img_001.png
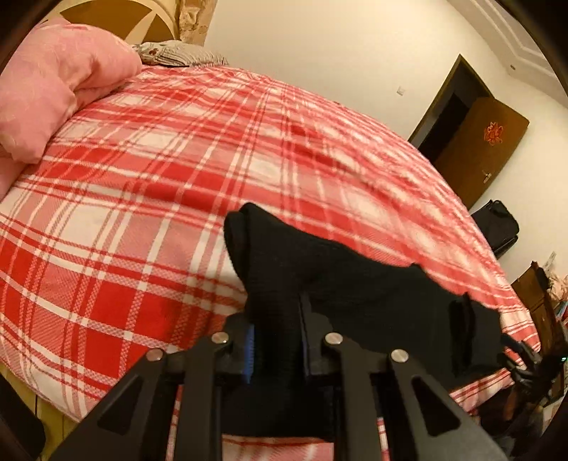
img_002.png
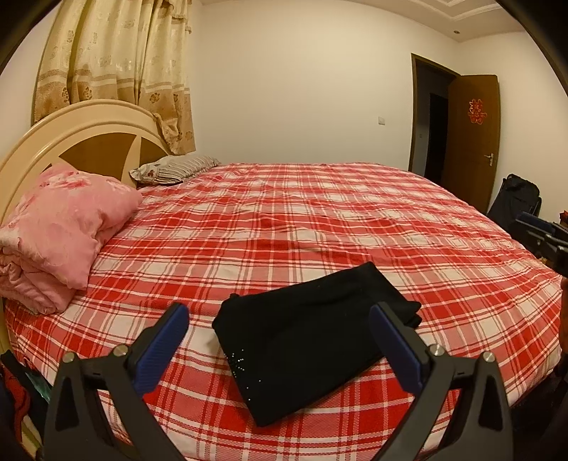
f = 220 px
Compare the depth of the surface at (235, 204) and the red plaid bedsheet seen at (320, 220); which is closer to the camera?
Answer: The red plaid bedsheet seen at (320, 220) sits closer.
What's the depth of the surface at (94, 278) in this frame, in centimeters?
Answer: Maybe 36.8 centimetres.
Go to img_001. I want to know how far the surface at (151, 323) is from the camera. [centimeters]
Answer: It's 12.9 centimetres away.
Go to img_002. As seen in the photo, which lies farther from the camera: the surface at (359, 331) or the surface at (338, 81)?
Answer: The surface at (338, 81) sits farther back.
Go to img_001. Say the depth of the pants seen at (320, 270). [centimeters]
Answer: It's about 17.5 centimetres away.
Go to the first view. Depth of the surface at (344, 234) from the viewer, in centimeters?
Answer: Roughly 25.0 centimetres from the viewpoint.
